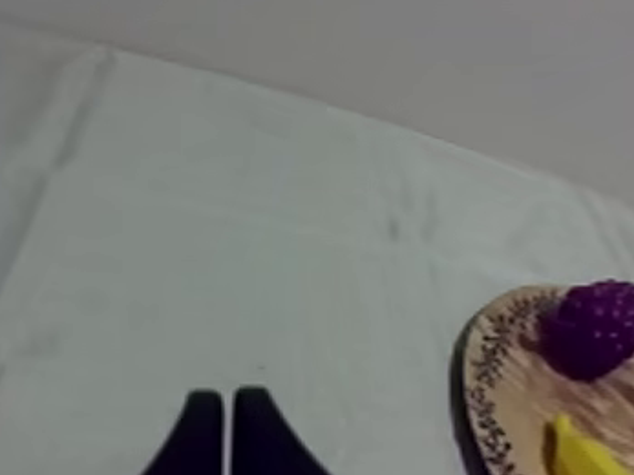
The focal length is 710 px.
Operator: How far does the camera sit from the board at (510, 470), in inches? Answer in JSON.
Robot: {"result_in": 15.1}
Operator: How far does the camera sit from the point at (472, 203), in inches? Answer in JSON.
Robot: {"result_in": 25.4}
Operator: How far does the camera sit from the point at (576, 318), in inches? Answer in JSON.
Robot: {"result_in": 19.0}
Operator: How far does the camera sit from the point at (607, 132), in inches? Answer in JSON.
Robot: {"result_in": 29.4}
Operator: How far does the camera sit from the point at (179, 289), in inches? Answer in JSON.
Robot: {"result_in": 16.4}
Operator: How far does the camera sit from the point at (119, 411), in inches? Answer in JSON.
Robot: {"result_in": 13.0}
